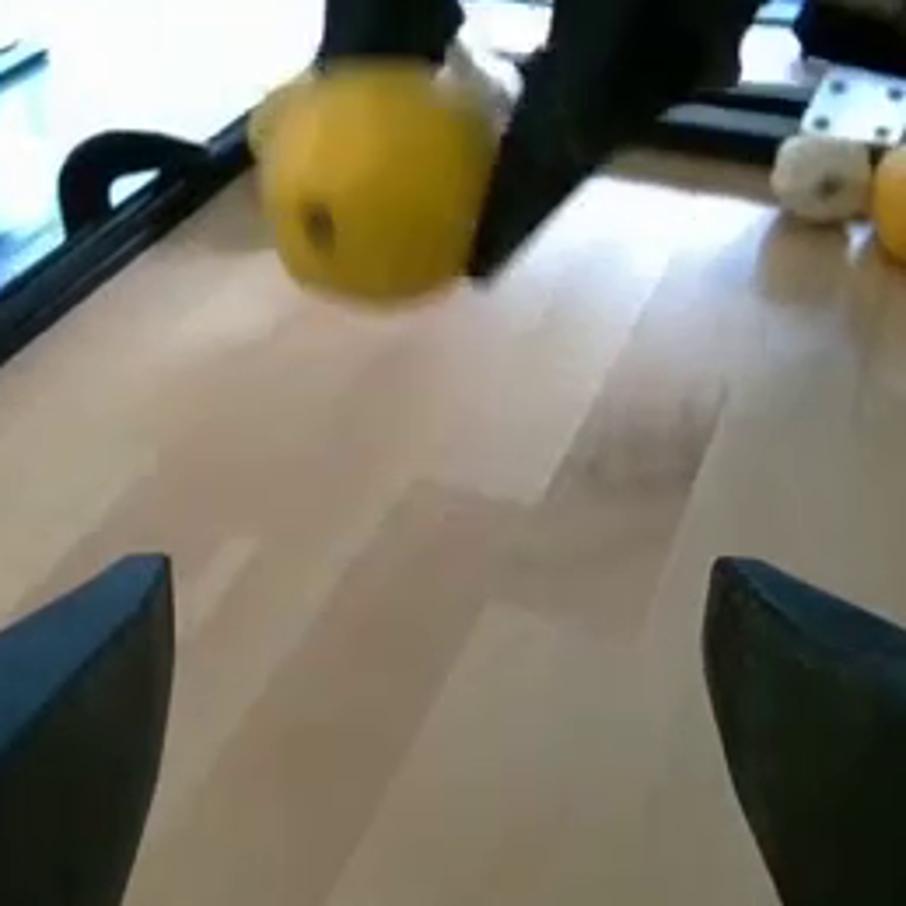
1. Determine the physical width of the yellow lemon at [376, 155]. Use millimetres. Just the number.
46
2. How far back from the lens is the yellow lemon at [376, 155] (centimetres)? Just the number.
21.7
